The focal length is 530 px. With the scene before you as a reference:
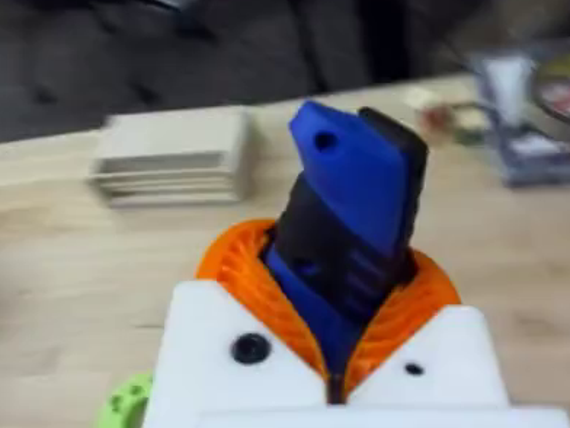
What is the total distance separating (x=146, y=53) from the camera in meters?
2.58

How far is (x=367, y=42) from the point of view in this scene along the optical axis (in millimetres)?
1629

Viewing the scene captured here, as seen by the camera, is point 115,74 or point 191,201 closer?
point 191,201

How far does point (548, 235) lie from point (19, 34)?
3171 millimetres

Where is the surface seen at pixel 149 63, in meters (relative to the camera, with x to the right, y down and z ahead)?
(-0.626, -0.699, 2.521)

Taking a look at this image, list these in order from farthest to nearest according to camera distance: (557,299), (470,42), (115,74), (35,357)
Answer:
1. (115,74)
2. (470,42)
3. (35,357)
4. (557,299)

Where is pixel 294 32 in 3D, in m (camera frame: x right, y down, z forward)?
(0.044, -0.815, 2.391)

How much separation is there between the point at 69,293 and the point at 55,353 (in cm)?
7.1

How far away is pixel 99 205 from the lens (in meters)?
0.68

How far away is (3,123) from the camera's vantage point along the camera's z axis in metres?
2.53

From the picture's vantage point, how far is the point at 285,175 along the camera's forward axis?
63.8 centimetres

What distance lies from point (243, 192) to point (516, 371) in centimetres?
34.4

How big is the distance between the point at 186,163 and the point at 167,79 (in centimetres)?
190.3

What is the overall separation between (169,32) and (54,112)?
0.66 metres

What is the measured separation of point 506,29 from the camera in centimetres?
183.4

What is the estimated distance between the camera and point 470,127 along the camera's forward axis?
0.58 meters

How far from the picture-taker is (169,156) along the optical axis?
62.9 cm

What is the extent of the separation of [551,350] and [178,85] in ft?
7.08

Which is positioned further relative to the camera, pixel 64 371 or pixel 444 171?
pixel 444 171

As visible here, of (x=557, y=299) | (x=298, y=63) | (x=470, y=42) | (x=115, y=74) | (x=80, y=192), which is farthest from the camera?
(x=115, y=74)

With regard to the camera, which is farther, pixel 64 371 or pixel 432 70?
pixel 432 70

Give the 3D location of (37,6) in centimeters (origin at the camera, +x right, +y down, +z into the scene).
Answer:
(-98.8, -83.2, 220.9)

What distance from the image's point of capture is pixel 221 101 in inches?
87.76
